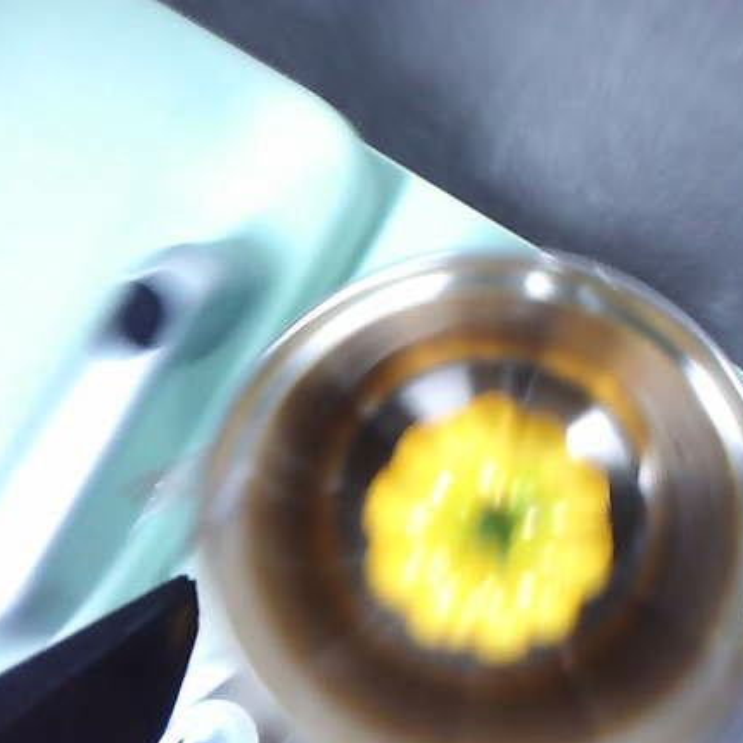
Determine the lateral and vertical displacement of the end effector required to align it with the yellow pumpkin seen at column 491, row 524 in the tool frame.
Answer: right by 0.004 metres / down by 0.043 metres
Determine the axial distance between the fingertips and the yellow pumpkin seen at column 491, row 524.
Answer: 0.100 metres
